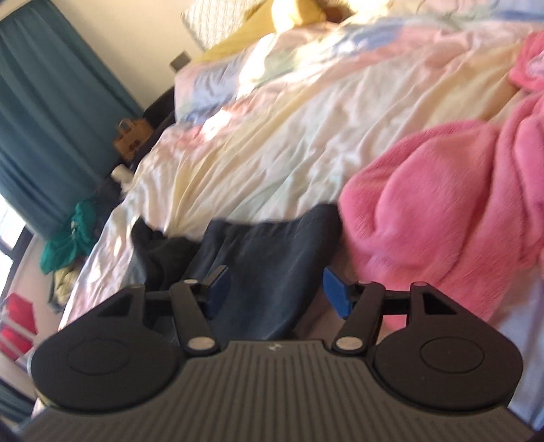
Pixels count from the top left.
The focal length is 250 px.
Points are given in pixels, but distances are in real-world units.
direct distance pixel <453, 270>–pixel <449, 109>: 9 in.
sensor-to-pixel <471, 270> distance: 4 in.
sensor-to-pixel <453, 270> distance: 5 in.
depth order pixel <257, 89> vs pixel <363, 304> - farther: Pixel <257, 89>.
